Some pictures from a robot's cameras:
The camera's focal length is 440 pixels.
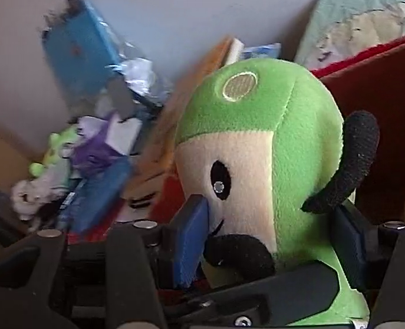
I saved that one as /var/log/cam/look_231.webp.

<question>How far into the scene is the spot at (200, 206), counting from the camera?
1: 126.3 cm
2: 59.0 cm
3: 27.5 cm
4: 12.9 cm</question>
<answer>4: 12.9 cm</answer>
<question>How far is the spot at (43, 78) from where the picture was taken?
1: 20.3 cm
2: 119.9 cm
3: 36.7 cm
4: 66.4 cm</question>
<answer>2: 119.9 cm</answer>
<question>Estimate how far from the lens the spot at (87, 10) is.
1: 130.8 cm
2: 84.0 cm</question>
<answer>2: 84.0 cm</answer>
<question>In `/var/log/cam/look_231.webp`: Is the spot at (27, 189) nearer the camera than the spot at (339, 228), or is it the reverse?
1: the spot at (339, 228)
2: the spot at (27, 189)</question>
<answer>1: the spot at (339, 228)</answer>
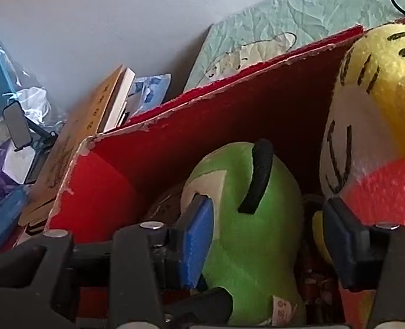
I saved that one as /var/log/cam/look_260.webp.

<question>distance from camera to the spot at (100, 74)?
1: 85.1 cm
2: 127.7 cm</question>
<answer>1: 85.1 cm</answer>
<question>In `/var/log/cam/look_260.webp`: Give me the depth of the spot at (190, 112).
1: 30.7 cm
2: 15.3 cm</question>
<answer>1: 30.7 cm</answer>
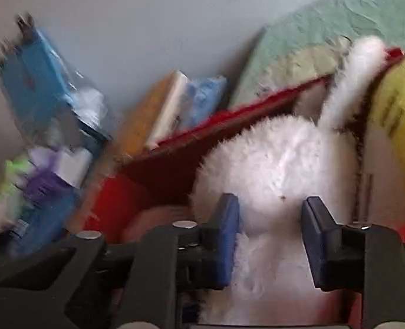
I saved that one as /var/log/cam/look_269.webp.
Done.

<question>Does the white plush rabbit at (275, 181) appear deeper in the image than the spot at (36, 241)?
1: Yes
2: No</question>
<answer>2: No</answer>
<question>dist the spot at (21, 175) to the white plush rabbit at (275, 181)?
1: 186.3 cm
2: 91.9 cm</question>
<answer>2: 91.9 cm</answer>
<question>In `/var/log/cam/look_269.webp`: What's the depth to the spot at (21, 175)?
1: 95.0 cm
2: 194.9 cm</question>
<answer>1: 95.0 cm</answer>
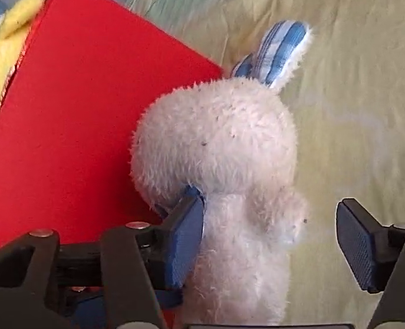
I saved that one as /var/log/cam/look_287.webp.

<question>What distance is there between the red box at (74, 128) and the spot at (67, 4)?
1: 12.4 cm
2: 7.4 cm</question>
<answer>2: 7.4 cm</answer>
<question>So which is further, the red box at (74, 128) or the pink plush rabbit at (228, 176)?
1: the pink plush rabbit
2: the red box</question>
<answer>2: the red box</answer>
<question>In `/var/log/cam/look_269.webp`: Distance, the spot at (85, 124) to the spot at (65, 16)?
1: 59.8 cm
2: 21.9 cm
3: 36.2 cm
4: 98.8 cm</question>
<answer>2: 21.9 cm</answer>
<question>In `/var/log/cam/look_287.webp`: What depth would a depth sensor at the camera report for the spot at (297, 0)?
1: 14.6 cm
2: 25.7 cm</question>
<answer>2: 25.7 cm</answer>
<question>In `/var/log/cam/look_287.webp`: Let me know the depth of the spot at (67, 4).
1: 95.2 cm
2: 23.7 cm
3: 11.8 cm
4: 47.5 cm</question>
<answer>2: 23.7 cm</answer>
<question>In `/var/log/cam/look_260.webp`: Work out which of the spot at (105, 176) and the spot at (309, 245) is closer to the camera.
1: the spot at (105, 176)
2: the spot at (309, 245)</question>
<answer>2: the spot at (309, 245)</answer>
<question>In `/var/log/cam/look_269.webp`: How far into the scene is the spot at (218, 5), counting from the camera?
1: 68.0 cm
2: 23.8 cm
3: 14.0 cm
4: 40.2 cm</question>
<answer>1: 68.0 cm</answer>
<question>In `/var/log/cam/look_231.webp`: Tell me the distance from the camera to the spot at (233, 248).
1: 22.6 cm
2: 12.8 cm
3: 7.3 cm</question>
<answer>2: 12.8 cm</answer>
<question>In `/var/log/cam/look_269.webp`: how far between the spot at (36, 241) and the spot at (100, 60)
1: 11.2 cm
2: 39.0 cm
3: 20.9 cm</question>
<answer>2: 39.0 cm</answer>
